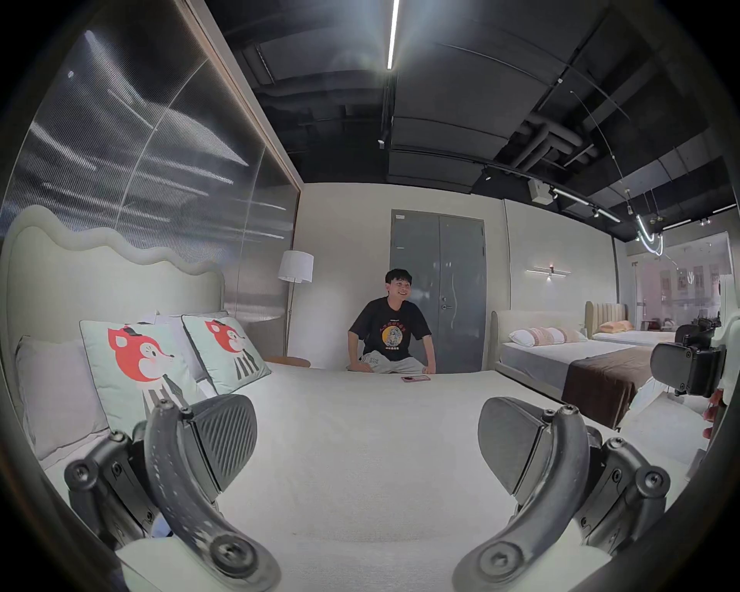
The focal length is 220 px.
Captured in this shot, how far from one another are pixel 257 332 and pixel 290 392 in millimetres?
1442

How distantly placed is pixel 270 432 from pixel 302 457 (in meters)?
0.156

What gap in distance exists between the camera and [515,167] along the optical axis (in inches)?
109.11

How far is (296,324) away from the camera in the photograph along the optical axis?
280.0 cm

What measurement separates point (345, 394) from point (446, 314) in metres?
2.296

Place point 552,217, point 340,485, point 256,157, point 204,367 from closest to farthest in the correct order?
point 340,485
point 204,367
point 256,157
point 552,217

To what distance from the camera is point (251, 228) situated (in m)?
1.852

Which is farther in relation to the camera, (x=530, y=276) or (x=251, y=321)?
(x=530, y=276)

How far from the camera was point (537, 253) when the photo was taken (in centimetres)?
293.4

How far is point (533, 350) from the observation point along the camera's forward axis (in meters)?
2.037

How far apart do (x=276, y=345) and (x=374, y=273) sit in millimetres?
1567

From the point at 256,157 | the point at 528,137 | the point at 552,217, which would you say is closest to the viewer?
the point at 256,157

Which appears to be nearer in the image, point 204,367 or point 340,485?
point 340,485

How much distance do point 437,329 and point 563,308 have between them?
8.108 ft

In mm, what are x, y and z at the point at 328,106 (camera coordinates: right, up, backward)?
(-603, 2713, -2327)

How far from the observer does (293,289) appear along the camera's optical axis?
284.4cm

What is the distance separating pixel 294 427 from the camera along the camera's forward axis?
603 mm

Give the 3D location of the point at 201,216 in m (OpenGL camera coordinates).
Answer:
(-1.142, 0.533, -1.129)

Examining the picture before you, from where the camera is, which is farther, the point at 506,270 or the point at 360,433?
the point at 506,270

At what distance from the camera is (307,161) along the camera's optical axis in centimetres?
302.7

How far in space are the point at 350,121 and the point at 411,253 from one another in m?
2.291

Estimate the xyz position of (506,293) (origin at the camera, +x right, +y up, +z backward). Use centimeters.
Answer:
(206.3, 2.7, -292.4)

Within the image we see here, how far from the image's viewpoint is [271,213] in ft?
7.311
